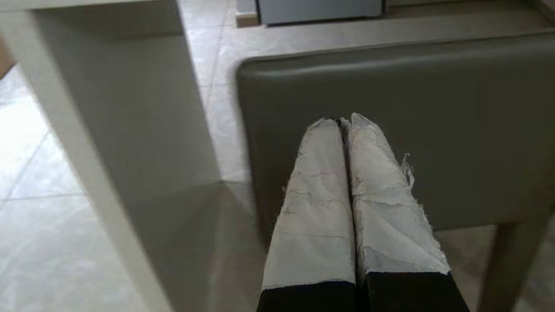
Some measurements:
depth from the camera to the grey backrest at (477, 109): 43.3 cm
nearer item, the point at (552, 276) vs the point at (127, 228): The point at (127, 228)
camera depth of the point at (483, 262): 113.4 cm
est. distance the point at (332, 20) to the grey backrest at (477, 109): 197.6 cm
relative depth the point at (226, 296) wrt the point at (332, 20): -115.2 cm
